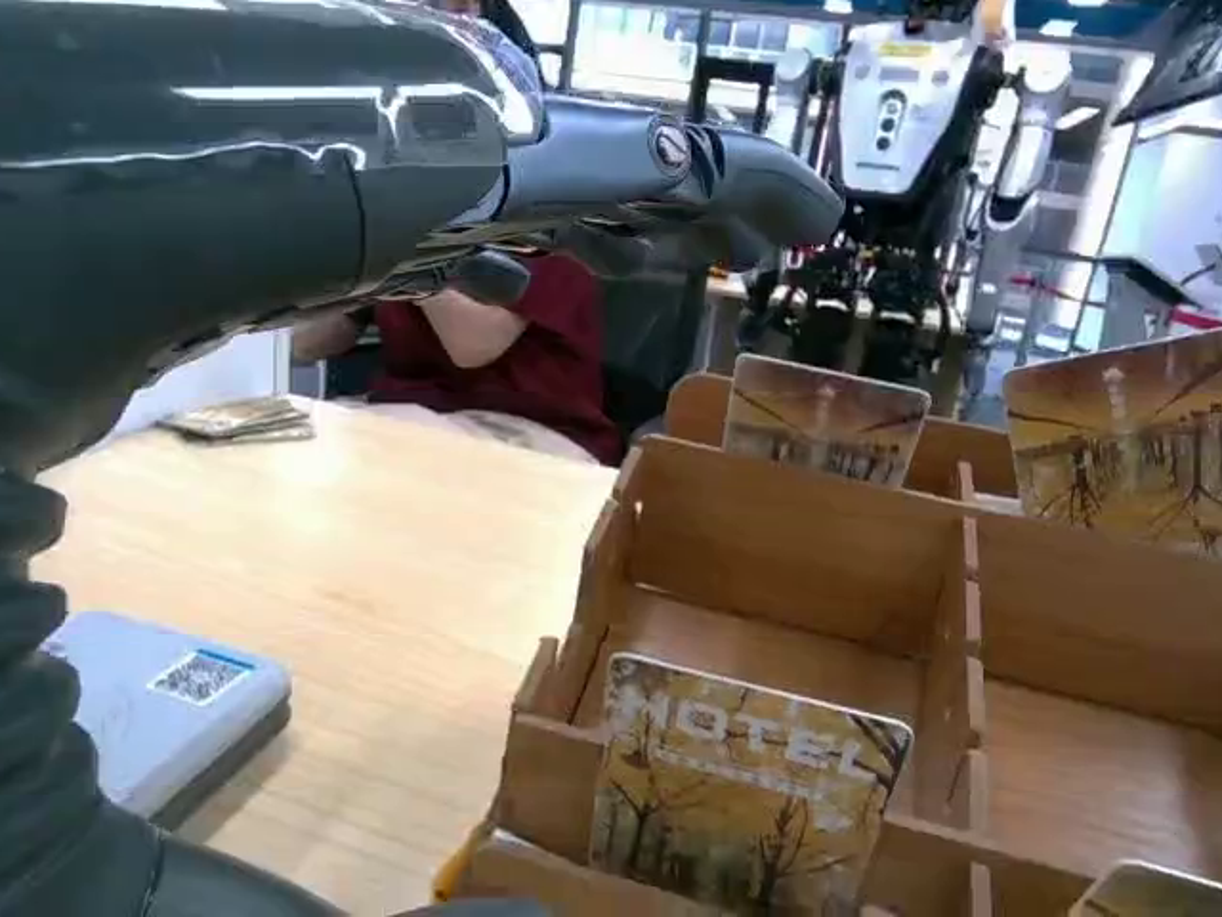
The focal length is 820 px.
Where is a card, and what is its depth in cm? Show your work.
Pixel: (747, 778)
Edges: (604, 763), (876, 830)
Apparent span = sqrt((876 - 604)**2 + (830 - 763)**2) = 280 px
Real span ~ 5.3 cm
Distance from the camera = focal length * real span / apparent span = 820 * 5.3 / 280 = 15.5 cm
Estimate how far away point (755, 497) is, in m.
0.254
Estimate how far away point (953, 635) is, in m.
0.221
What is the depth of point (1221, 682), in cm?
23.8
